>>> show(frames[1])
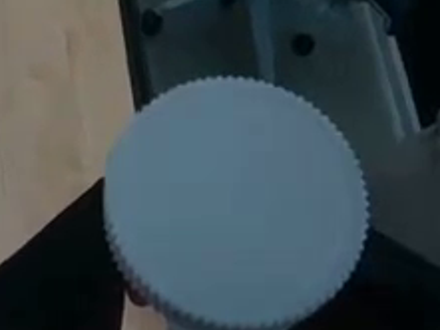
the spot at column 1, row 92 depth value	44.4 centimeters
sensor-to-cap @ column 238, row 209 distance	7.2 centimeters
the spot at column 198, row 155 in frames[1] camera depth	7.3 centimeters
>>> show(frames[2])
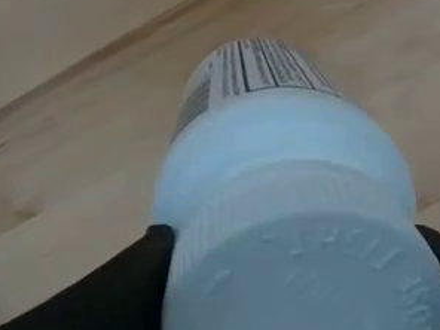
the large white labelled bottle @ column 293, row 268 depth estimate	7.7 centimeters
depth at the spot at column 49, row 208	21.6 centimeters
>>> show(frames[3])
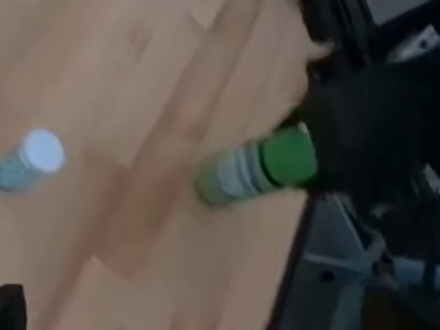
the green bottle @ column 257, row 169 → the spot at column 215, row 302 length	12.9 centimeters
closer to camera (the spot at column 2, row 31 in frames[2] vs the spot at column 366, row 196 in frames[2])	The spot at column 366, row 196 in frames[2]
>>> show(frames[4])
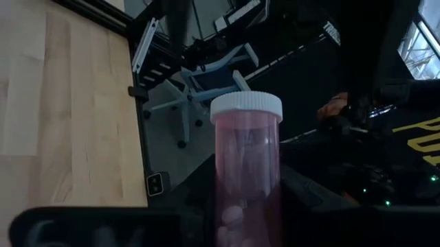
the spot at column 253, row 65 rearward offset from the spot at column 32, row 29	151.3 centimeters
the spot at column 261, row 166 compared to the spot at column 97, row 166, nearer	The spot at column 261, row 166
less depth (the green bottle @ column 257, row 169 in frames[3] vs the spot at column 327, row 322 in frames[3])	The green bottle @ column 257, row 169 in frames[3]
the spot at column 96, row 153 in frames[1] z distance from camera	48.5 centimeters
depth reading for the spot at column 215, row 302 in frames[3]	47.1 centimeters
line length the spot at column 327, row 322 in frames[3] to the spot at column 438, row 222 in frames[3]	169.1 centimeters
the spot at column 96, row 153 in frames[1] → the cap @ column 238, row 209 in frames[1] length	42.4 centimeters
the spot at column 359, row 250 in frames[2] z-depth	7.6 centimeters
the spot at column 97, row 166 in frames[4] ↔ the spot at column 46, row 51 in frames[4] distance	25.0 centimeters
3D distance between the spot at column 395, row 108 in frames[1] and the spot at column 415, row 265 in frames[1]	249.0 centimeters
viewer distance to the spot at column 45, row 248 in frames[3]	36.7 centimeters
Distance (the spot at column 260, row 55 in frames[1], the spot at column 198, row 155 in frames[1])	196.2 centimeters
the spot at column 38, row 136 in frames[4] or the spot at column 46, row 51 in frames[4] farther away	The spot at column 46, row 51 in frames[4]
